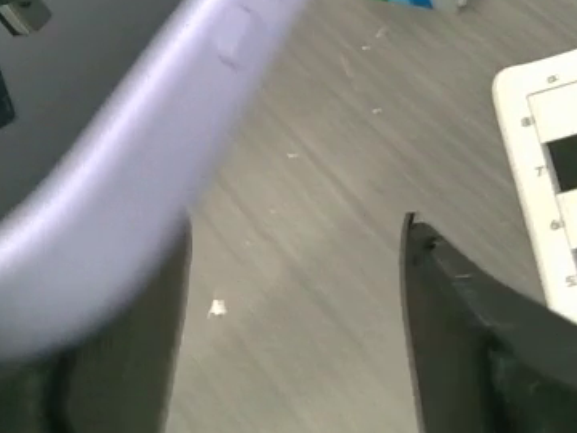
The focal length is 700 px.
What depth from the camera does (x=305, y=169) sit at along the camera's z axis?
0.529 meters

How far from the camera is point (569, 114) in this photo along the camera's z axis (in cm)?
45.5

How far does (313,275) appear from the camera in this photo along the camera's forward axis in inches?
19.80

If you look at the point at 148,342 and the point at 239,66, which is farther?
the point at 148,342

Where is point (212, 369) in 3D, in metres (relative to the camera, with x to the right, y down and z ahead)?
(-0.055, 0.110, 0.516)

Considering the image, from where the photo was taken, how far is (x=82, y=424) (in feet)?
0.262

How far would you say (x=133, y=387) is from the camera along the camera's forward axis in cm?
10.5

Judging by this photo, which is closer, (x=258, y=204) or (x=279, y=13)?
(x=279, y=13)

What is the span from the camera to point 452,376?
0.309 feet

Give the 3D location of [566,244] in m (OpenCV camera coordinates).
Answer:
(0.176, 0.017, 0.436)

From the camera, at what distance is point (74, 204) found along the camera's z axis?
0.190 ft

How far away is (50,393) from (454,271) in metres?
0.064

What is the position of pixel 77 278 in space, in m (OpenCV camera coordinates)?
(-0.019, 0.005, 0.063)

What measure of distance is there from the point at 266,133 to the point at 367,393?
213 mm

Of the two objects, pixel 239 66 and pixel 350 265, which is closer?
pixel 239 66

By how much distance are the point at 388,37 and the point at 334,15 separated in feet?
0.179

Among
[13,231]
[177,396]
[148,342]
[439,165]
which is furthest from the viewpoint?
[177,396]

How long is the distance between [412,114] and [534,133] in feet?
0.290

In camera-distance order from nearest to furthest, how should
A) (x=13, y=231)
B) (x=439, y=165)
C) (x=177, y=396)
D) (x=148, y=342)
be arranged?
(x=13, y=231), (x=148, y=342), (x=439, y=165), (x=177, y=396)

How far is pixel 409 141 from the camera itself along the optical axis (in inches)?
19.65

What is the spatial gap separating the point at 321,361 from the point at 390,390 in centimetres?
5.2

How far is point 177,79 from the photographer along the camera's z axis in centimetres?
6.5
